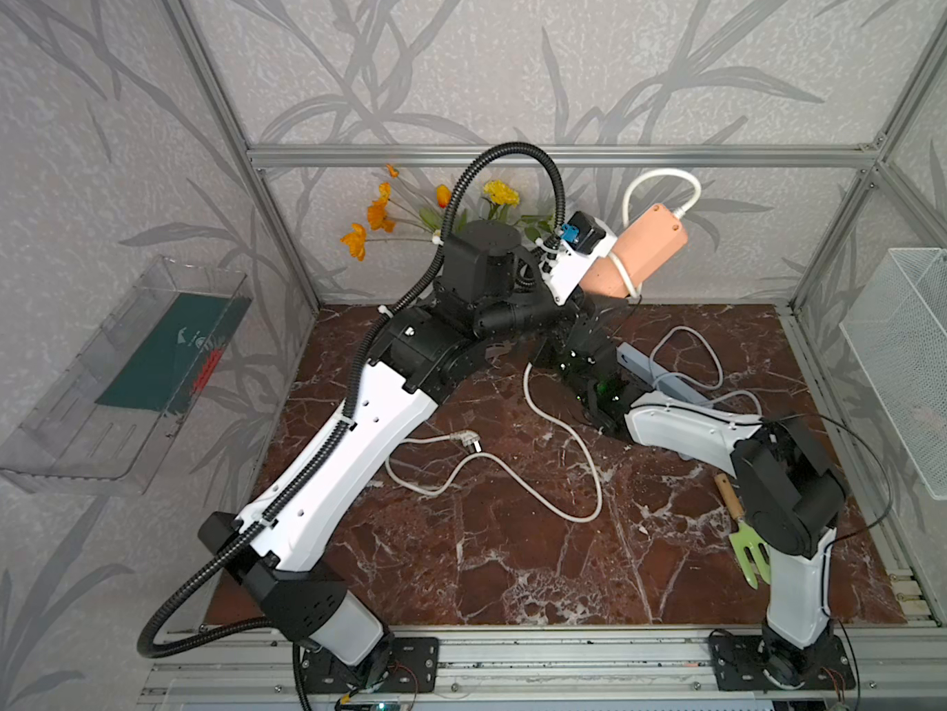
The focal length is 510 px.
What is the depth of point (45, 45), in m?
0.590
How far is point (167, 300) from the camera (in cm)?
78.9
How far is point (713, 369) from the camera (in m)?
1.108
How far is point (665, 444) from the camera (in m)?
0.647
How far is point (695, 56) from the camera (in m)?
0.851
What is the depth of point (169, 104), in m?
0.792
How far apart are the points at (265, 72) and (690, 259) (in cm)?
91.9
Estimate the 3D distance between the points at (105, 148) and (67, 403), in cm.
33.6
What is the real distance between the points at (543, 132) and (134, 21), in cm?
62.9
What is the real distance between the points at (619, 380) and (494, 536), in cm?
36.7
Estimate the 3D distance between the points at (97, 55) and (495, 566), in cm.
91.9
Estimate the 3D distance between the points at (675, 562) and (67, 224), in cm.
97.9
